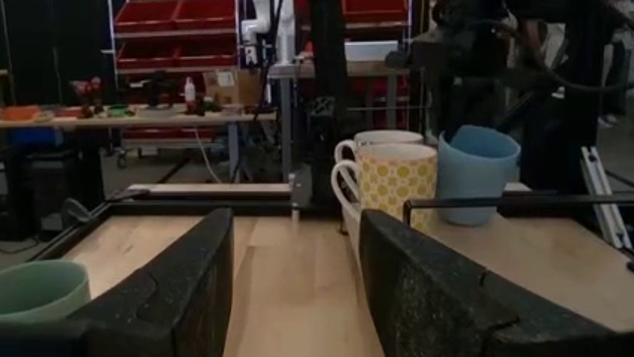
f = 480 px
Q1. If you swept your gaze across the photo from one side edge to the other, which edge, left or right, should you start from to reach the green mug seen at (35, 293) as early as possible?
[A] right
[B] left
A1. [B]

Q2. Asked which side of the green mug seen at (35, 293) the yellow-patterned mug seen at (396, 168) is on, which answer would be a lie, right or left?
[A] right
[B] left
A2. [B]

